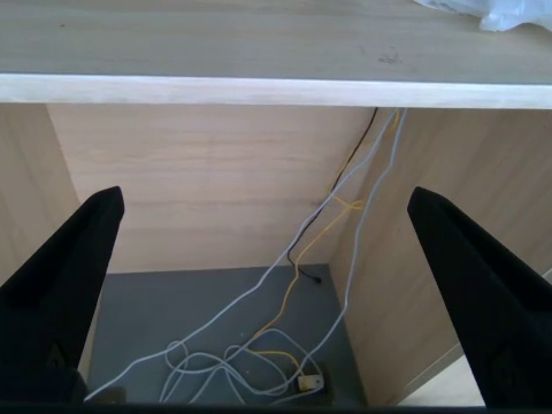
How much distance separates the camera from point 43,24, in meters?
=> 0.217
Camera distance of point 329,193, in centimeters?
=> 103.5
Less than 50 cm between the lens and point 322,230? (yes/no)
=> No
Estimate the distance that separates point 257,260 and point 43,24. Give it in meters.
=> 1.035
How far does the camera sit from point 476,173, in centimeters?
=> 65.6
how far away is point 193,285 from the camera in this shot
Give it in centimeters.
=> 116.2
